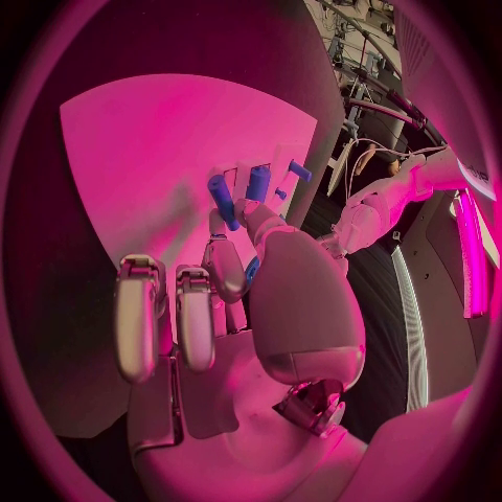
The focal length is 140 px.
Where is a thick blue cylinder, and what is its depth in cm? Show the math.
Pixel: (260, 177)
Edge pixels: (249, 180), (268, 185)
Size in the image = √((268 - 249)² + (185 - 180)²) = 20 px
Real size ≈ 2.2 cm
Depth = focal length · real size / size in the image = 140 · 2.2 / 20 = 15.4 cm
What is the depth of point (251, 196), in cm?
16.2
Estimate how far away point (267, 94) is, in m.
0.124
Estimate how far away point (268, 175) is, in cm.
15.5
